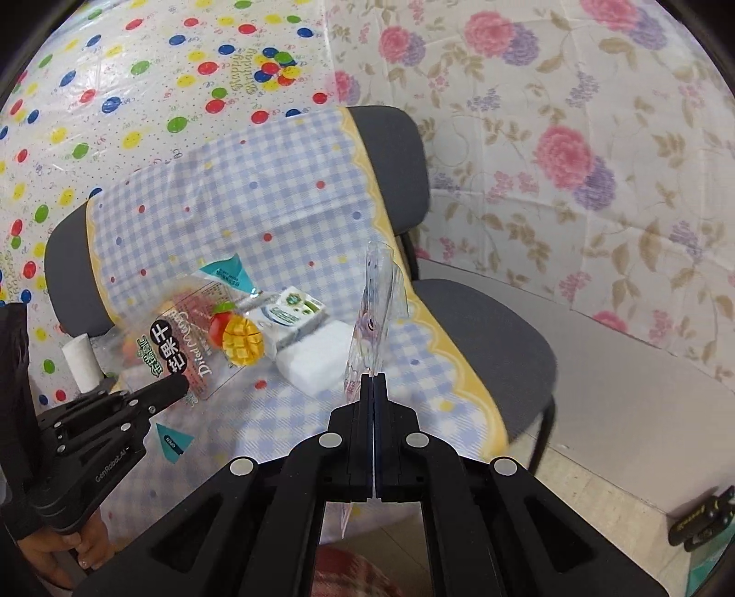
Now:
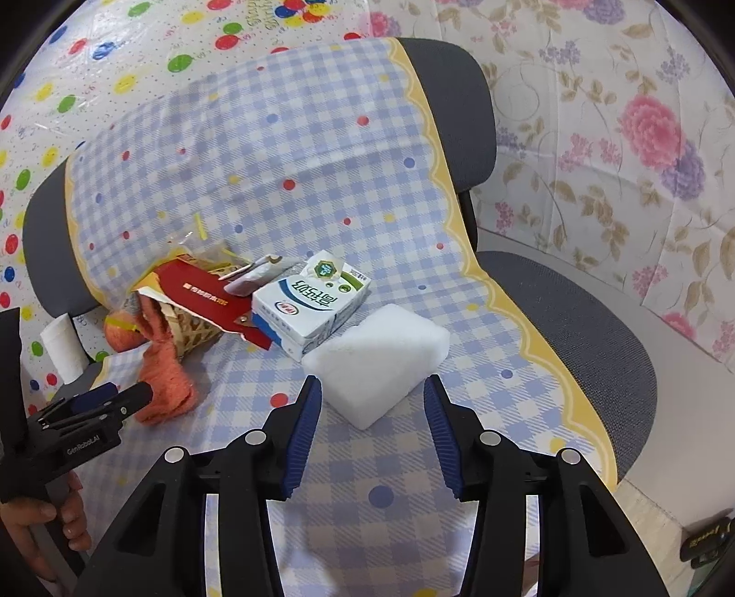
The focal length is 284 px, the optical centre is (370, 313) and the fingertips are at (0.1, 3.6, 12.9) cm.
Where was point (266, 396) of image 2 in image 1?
[252, 388]
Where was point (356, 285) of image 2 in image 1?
[314, 309]
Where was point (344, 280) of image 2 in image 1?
[306, 306]
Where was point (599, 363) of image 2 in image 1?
[497, 352]
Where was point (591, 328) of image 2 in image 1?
[494, 328]
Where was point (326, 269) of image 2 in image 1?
[294, 299]
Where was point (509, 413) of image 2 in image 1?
[412, 386]
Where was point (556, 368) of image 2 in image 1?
[455, 357]
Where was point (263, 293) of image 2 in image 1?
[250, 315]
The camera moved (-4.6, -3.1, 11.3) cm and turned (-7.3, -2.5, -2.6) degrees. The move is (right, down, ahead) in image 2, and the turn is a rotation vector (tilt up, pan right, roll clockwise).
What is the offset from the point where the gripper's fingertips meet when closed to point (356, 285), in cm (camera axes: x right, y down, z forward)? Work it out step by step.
Match in image 1: (314, 309)
Lens distortion: small
With the camera's turn undone = (314, 309) rotated by (7.3, 2.5, 2.6) degrees = (327, 270)
Parallax in x = 327 - 356 = -29 px
Pixels from centre = 327 - 370 = -43 px
Depth = (focal length * move right - pixels from centre * move ahead) / parallax = (284 * (-4.6) - (-43) * 11.3) / (-29) = (-1306.4 - (-485.9)) / (-29) = -820.5 / (-29) = 28.3 cm
Right of the camera = (x - centre x) * depth / focal length = (356 - 370) * 28.3 / 284 = -1.4 cm
Down from the camera = (y - centre y) * depth / focal length = (285 - 313) * 28.3 / 284 = -2.8 cm
Offset = (right, down, depth) - fingertips = (-1.4, -2.8, 28.3) - (0.1, 3.6, 12.9) = (-1.5, -6.4, 15.4) cm
Would closing now pinch that exact spot? no
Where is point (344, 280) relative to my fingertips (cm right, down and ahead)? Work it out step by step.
Match in image 1: (306, 306)
Lens distortion: small
With the camera's turn undone = (306, 306) rotated by (7.3, 2.5, 2.6) degrees = (319, 267)
Parallax in x = 319 - 344 = -25 px
Pixels from centre = 319 - 370 = -51 px
Depth = (focal length * move right - pixels from centre * move ahead) / parallax = (284 * (-4.6) - (-51) * 11.3) / (-25) = (-1306.4 - (-576.3)) / (-25) = -730.1 / (-25) = 29.2 cm
Right of the camera = (x - centre x) * depth / focal length = (344 - 370) * 29.2 / 284 = -2.7 cm
Down from the camera = (y - centre y) * depth / focal length = (280 - 313) * 29.2 / 284 = -3.4 cm
Offset = (right, down, depth) - fingertips = (-2.7, -3.4, 29.2) - (0.1, 3.6, 12.9) = (-2.8, -7.0, 16.3) cm
Would closing now pinch that exact spot? no
